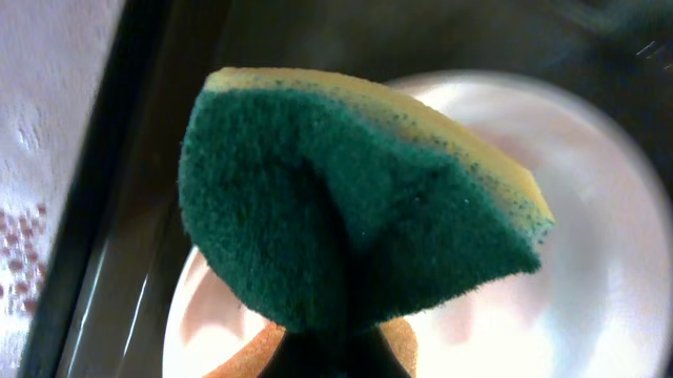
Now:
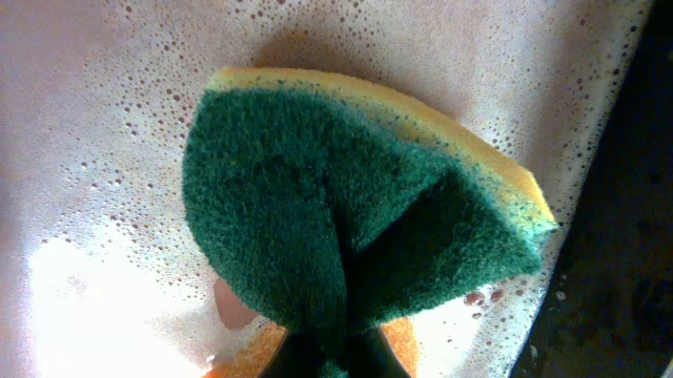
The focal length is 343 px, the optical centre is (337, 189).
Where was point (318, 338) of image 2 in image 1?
on the gripper
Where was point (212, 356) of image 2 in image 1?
out of view
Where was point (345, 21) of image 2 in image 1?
out of view
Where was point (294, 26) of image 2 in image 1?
out of view
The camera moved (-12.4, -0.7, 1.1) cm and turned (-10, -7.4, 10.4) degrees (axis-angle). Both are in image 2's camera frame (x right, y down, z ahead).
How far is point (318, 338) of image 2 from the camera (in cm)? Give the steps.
Match in image 1: it moves with the camera, so can't triangulate
Depth ≈ 6.9 cm
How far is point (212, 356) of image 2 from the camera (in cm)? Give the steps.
Match in image 1: out of view, so can't triangulate
Depth ≈ 11.5 cm
